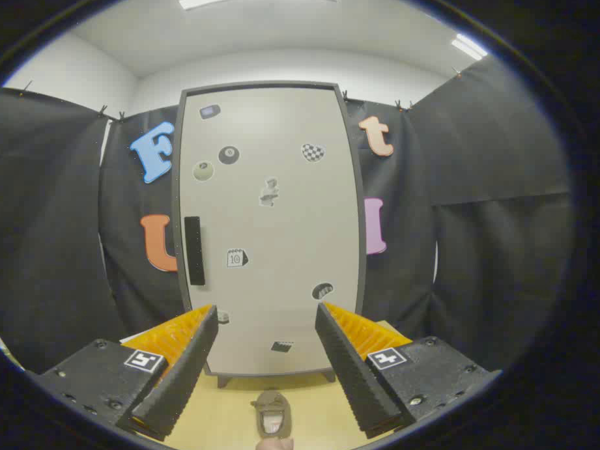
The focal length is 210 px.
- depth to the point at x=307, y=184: 34.4 cm
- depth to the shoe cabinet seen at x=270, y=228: 33.9 cm
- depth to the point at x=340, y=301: 36.1 cm
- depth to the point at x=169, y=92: 112.7 cm
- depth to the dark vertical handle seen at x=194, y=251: 31.6 cm
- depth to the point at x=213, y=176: 32.1 cm
